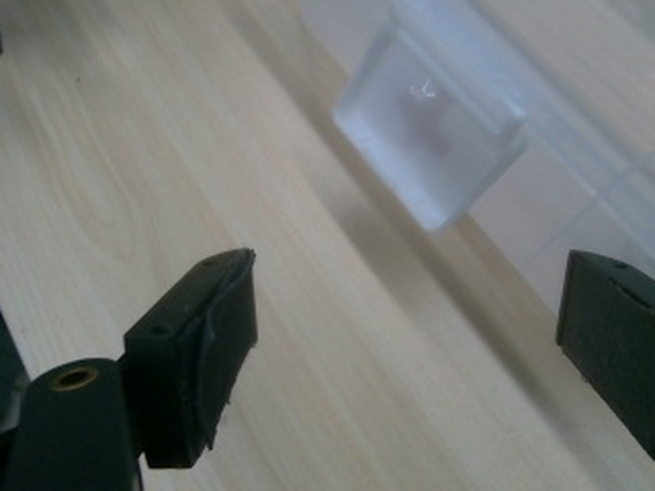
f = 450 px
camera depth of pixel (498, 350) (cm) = 19.6
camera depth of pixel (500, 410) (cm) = 18.8
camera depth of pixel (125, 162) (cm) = 24.5
